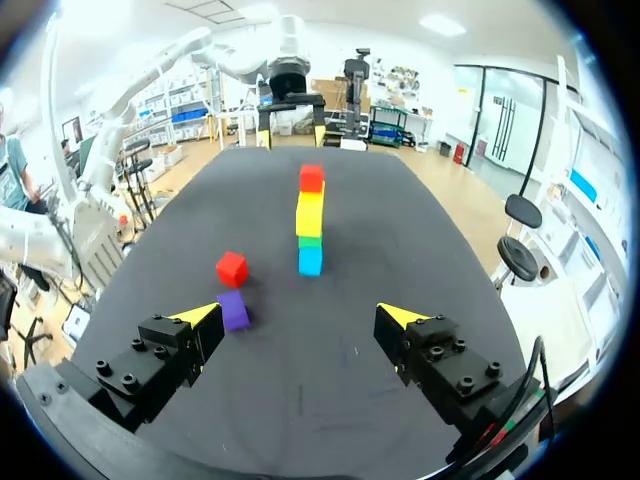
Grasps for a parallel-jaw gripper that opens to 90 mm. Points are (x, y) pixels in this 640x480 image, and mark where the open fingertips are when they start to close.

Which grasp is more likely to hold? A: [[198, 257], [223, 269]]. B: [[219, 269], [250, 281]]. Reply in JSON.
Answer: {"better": "B", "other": "finger_hits_object"}

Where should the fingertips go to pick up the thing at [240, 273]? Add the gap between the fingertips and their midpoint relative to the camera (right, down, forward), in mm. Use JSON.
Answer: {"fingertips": [[216, 293], [249, 257]], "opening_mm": 75, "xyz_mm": [-100, 58, 274]}

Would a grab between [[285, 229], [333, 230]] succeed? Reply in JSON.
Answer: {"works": true}

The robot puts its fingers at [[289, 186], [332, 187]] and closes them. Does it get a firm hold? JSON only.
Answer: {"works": true}

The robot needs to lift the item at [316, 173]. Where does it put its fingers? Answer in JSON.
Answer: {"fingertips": [[294, 194], [329, 194]]}

